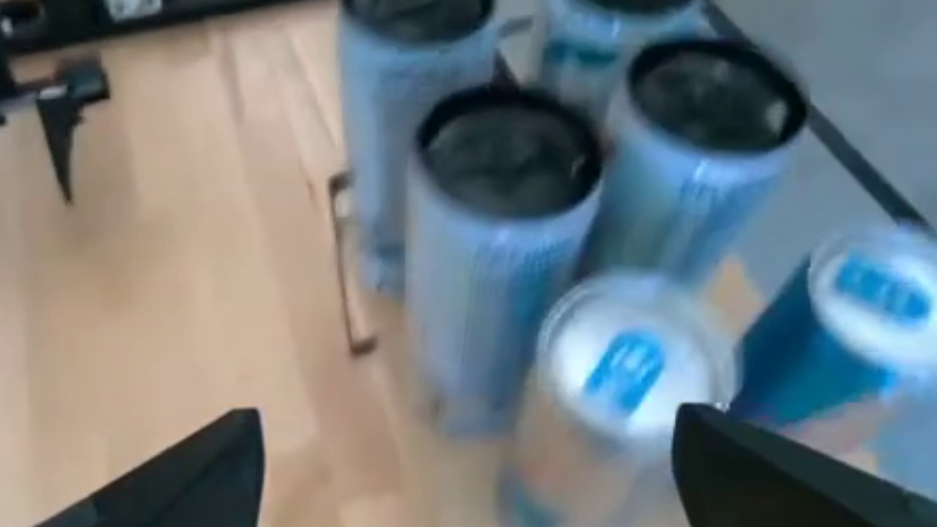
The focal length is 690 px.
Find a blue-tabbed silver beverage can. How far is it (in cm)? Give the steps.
Location: (881, 323)
Endpoints: (805, 264), (896, 403)
Size in the image = √((896 − 805)² + (403 − 264)²) = 166 px
Physical size ≈ 4.6 cm
Depth = focal length × physical size ÷ size in the image = 690 × 4.6 ÷ 166 = 19.1 cm
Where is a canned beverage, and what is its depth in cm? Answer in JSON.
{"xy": [505, 169], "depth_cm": 19.6}
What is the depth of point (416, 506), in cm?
44.2
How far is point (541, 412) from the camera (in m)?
0.21
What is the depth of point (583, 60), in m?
0.24
